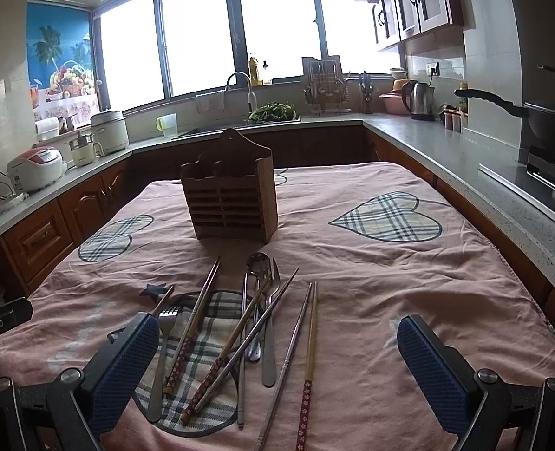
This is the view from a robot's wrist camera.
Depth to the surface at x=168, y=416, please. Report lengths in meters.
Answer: 0.203m
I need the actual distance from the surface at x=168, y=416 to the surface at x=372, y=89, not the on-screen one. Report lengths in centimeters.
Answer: 199.8cm
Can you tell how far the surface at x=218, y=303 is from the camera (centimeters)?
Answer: 34.5cm
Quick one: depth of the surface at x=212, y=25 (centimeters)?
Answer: 190.3cm
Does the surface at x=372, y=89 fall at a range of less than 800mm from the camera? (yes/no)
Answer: no
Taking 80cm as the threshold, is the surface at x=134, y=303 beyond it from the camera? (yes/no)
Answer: no
